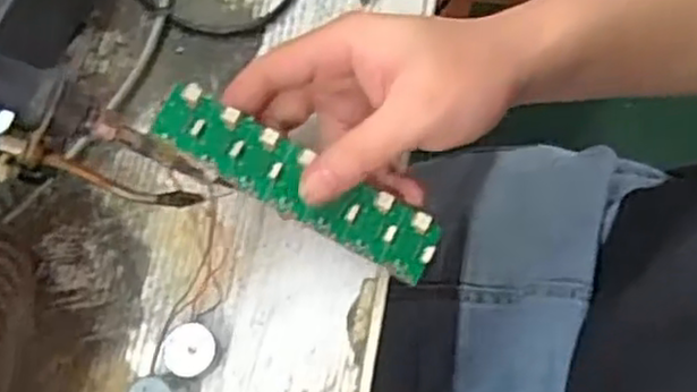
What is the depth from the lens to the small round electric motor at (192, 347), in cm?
36.5
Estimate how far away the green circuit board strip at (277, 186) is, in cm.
35.8
